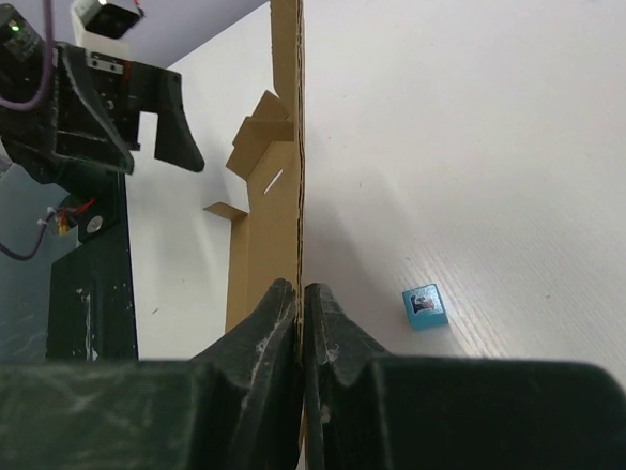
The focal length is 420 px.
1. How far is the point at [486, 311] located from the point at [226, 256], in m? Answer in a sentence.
The direct distance between the point at [486, 311] and the point at [226, 256] works out to 0.278 meters.
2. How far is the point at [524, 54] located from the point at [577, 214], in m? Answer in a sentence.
The direct distance between the point at [524, 54] and the point at [577, 214] works out to 0.209 meters.
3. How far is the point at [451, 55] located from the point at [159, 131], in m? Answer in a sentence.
The direct distance between the point at [451, 55] and the point at [159, 131] works out to 0.350 meters.
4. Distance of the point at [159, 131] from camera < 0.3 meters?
no
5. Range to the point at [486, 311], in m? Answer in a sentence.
The distance between the lens and the point at [486, 311] is 0.334 meters.
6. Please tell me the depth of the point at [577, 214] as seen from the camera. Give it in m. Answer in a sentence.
The estimated depth of the point at [577, 214] from the camera is 0.344 meters.
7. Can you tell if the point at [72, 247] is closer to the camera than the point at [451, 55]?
no
